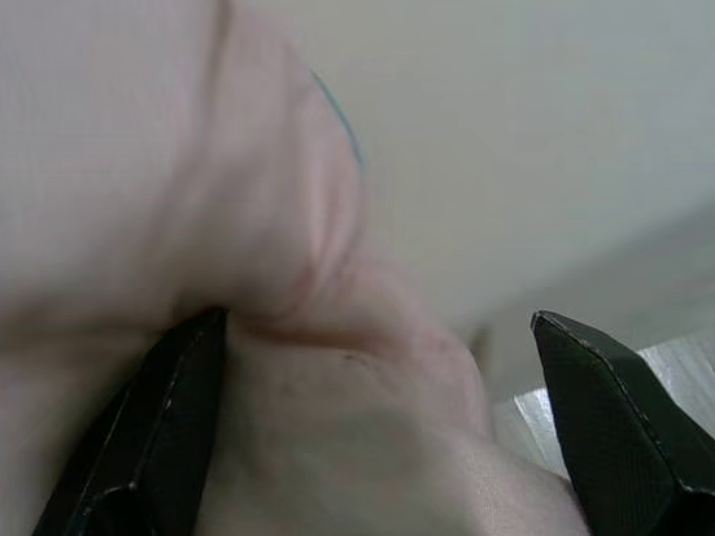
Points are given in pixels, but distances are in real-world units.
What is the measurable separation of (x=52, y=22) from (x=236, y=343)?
61 millimetres

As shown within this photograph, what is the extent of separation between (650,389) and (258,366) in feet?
0.22

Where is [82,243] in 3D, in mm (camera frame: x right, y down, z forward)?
(-37, -3, 69)

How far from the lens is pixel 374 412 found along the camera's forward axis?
0.10m

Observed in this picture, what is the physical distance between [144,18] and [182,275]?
0.125 ft

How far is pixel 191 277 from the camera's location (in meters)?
0.09

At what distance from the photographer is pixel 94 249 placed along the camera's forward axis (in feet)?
0.23

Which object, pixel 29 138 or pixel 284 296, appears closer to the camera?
pixel 29 138

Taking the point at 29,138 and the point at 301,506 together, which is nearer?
the point at 29,138

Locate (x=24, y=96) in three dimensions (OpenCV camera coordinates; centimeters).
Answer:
(-4.1, -2.1, 6.2)

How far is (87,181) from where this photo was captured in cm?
6.5

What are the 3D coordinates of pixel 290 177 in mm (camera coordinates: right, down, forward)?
(-12, -16, 90)

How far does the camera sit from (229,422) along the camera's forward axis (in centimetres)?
10.0

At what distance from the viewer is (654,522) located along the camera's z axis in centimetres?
7.2

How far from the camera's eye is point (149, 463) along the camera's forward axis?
0.07m

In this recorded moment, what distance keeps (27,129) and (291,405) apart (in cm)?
6.3

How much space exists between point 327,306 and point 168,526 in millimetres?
45

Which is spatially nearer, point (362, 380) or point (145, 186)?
point (145, 186)

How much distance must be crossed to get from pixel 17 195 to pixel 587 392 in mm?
91

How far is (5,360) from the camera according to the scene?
71 mm

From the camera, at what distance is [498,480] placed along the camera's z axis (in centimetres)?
8.5
